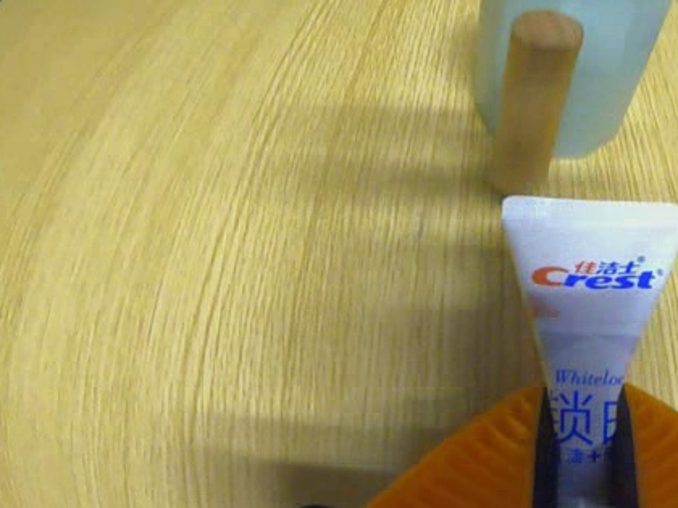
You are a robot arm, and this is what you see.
Quick sanity check: the point at (506, 421) more than 2 inches out from the camera?
Yes.
At what distance from the camera does the point at (577, 428) appear?
4.3 inches.
If I'm looking through this camera, how far away is the point at (623, 415)?
4.3 inches.
Straight-line distance, the point at (577, 428) to the point at (623, 415)?
0.5 inches.
How far into the scene is the point at (552, 347), counting from the camera?
4.5 inches.
